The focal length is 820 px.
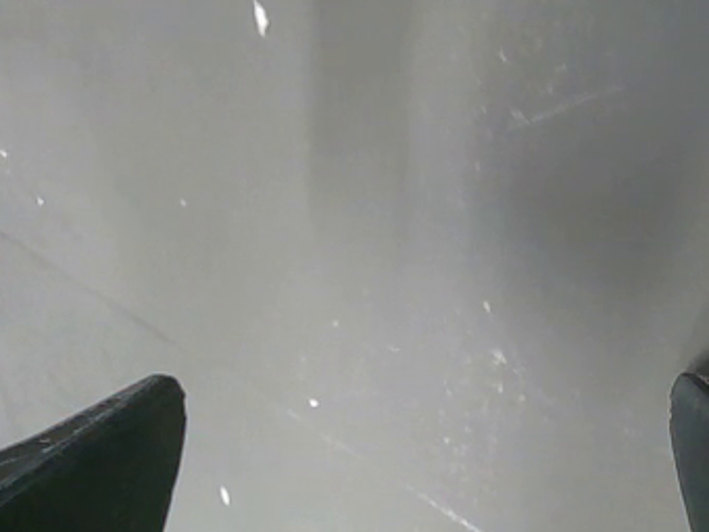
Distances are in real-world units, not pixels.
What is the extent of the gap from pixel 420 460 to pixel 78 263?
152 millimetres

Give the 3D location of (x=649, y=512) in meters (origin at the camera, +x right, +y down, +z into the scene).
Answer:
(0.062, 0.052, 0.164)

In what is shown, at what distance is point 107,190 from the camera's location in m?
0.261

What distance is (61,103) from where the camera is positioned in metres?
0.256

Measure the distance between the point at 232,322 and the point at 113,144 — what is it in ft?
0.202

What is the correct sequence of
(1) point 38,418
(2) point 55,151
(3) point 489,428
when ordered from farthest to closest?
(1) point 38,418
(2) point 55,151
(3) point 489,428

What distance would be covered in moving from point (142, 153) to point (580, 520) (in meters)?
0.153

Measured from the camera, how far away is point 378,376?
8.17 inches

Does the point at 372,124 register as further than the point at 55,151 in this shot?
No

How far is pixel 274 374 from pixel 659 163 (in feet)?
0.468

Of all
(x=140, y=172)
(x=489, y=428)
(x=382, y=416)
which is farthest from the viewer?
(x=140, y=172)

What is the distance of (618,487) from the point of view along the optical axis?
0.550 feet

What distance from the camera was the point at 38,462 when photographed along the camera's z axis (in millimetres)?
104

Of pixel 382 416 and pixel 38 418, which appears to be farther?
pixel 38 418

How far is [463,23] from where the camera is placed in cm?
14.5

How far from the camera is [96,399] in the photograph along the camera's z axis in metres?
0.345

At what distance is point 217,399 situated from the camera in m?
0.273

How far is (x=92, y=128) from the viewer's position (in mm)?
250

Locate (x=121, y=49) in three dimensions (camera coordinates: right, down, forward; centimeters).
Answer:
(-6.0, -5.6, 22.1)

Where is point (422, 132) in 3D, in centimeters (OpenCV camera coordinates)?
(1.4, -2.6, 16.2)

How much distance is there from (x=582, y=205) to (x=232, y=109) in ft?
0.308

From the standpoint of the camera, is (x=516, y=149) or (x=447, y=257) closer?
(x=516, y=149)

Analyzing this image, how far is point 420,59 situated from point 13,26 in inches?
6.06
